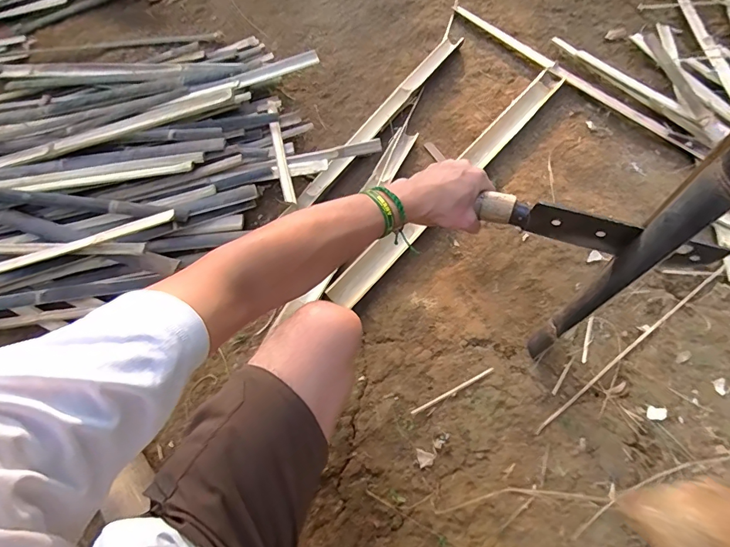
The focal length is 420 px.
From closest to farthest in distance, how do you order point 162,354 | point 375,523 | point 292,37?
point 162,354 → point 375,523 → point 292,37

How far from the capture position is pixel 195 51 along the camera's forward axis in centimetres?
123.1

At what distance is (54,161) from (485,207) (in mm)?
1052

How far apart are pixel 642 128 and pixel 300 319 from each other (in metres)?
1.05

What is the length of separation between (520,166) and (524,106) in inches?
7.43

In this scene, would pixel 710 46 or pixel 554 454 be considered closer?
pixel 554 454

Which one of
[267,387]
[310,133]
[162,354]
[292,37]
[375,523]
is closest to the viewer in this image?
[162,354]

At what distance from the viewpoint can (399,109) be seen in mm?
1121

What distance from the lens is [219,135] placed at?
103.6cm

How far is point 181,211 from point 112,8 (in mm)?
1091

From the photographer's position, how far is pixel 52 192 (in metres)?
1.00

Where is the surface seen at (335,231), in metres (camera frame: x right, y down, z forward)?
(-0.029, -0.042, 0.415)

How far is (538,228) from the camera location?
1.737ft

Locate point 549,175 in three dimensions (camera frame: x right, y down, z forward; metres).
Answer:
(0.458, -0.247, 1.036)

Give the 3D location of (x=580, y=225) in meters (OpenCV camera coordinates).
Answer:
(0.263, -0.060, 0.514)

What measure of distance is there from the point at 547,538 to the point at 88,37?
189.1cm

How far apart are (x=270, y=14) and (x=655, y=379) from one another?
59.01 inches

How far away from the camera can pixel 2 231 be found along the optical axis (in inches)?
40.02

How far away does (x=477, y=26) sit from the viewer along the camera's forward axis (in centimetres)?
130.4

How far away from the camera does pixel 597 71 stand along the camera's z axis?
1188 mm

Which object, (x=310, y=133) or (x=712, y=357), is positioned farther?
(x=310, y=133)

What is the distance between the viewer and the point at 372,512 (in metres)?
0.76

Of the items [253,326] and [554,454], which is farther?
[253,326]
